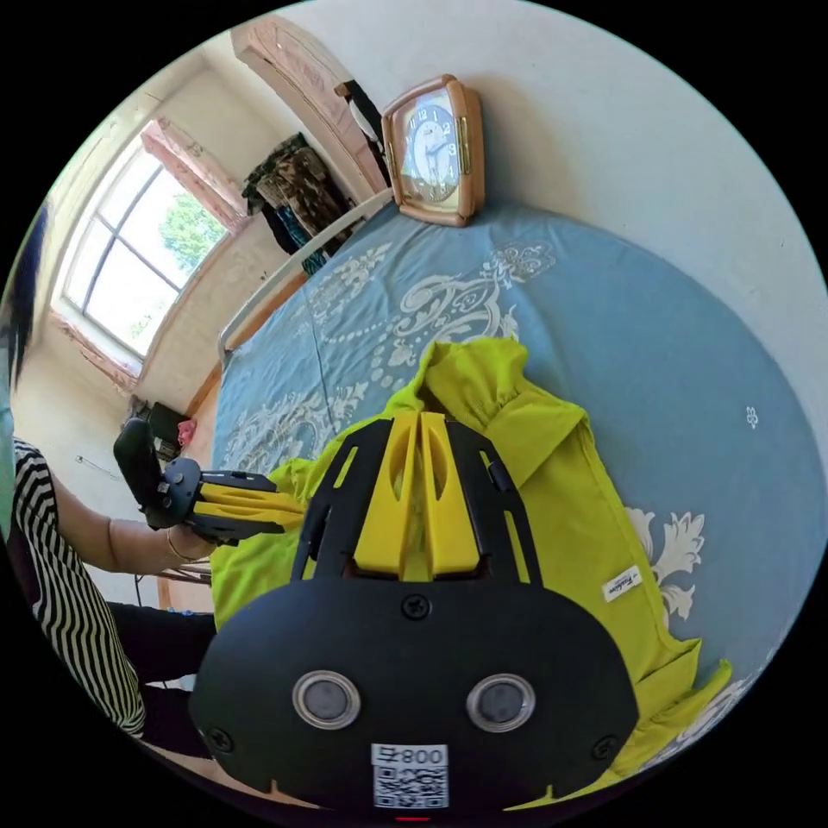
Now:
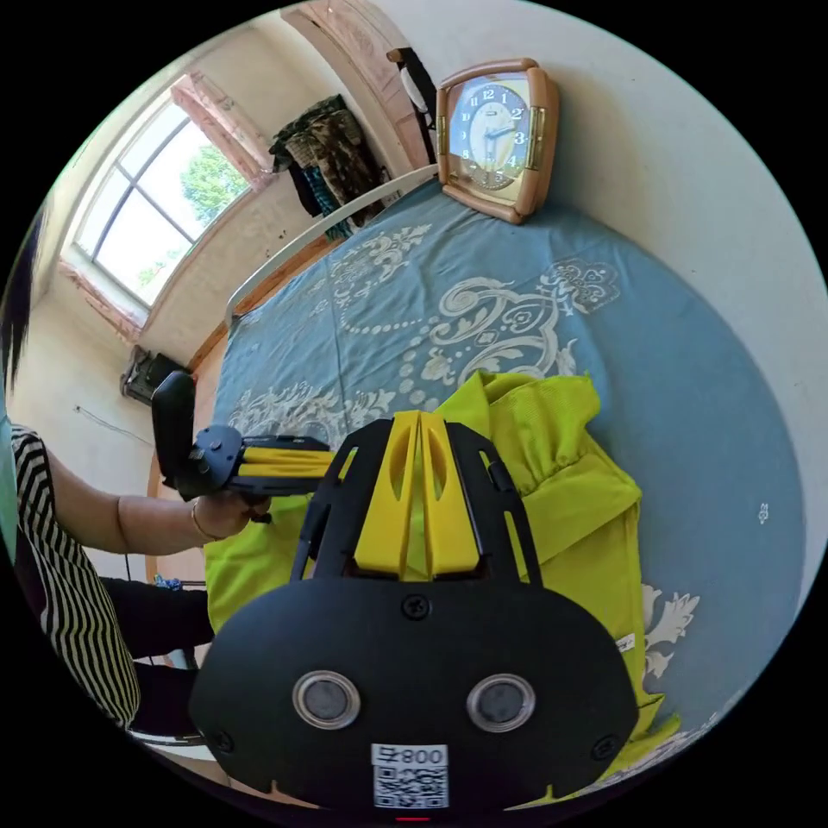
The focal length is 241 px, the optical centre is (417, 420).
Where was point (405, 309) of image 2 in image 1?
[373, 315]
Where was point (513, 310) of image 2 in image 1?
[461, 295]
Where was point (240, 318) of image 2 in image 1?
[232, 352]
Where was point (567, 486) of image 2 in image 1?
[512, 418]
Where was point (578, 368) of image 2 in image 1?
[520, 328]
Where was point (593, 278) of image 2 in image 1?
[530, 253]
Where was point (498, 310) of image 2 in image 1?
[449, 298]
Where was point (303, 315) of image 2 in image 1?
[288, 338]
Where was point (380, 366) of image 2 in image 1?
[355, 364]
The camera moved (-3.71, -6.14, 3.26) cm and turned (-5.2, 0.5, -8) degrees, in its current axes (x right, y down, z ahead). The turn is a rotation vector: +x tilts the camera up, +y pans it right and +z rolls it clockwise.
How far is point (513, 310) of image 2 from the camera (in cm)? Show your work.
In image 1: (461, 295)
Lens distortion: too large to triangulate
Depth by eye ≈ 28.7 cm
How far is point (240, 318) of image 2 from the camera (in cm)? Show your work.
In image 1: (232, 352)
Lens distortion: too large to triangulate
Depth by eye ≈ 65.6 cm
